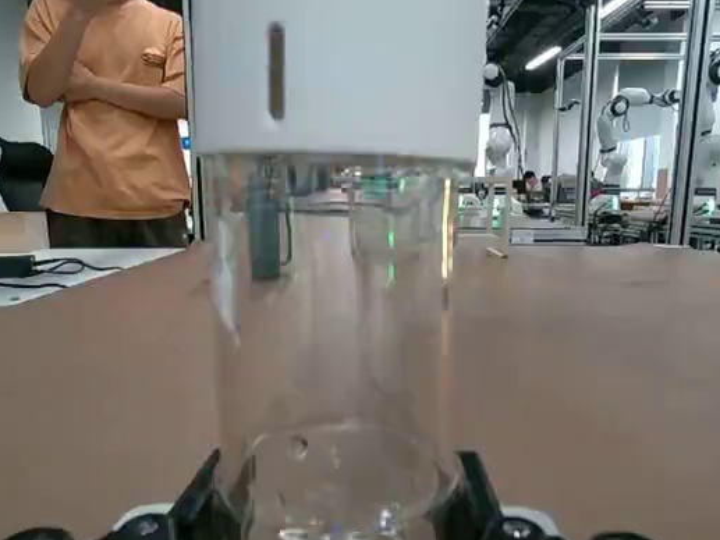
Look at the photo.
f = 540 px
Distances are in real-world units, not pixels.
Query: Give me the direct distance from the spot at (270, 219) to the spot at (192, 4).
Result: about 4.1 cm
Query: From the camera's point of view, is the spot at (360, 114) or the spot at (88, 241) farther away?
Result: the spot at (88, 241)
Query: Is it the spot at (559, 475) or the spot at (192, 4) that's closer to the camera?
Result: the spot at (192, 4)
